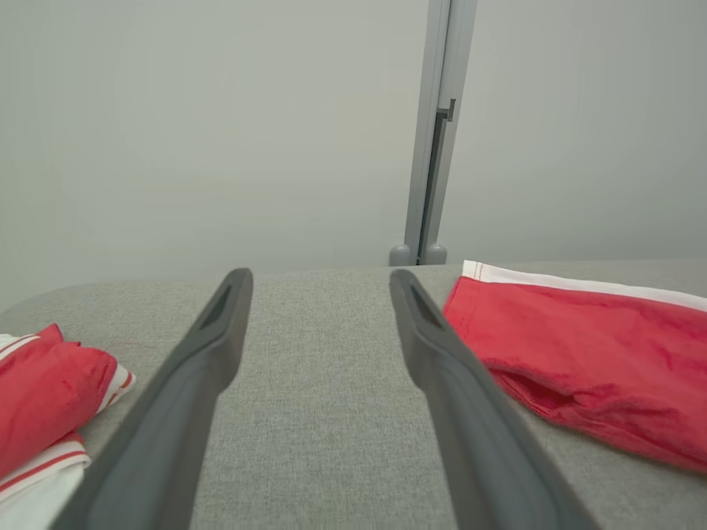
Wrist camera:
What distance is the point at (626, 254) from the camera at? It's about 73.7 centimeters away.
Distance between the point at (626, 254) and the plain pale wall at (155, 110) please The distance is about 90.4 centimeters.
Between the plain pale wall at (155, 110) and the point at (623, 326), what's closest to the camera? The nearer one is the point at (623, 326).
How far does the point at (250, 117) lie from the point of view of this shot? 55.4 centimeters or so.
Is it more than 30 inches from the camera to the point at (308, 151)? No
